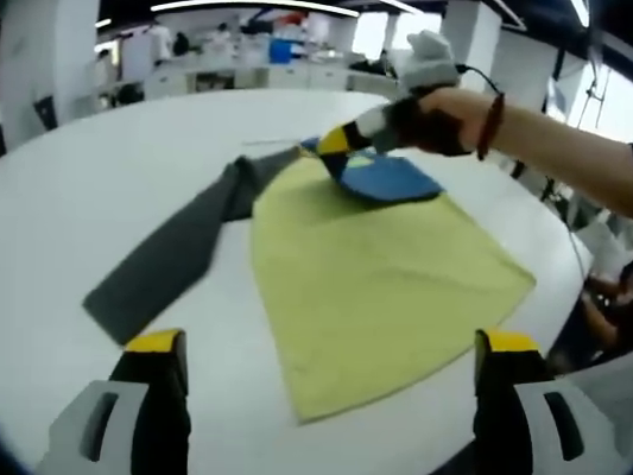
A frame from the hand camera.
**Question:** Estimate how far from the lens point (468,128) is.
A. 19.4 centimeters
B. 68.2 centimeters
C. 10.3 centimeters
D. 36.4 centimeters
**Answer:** A

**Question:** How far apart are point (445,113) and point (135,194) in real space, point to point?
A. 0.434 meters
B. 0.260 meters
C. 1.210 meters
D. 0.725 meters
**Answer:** A

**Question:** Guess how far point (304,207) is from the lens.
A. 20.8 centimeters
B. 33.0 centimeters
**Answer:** B

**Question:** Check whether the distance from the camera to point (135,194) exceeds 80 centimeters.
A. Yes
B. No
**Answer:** B

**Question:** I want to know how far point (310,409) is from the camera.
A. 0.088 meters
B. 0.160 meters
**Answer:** B

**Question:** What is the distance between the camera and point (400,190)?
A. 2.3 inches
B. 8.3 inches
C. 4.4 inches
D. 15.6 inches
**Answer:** D

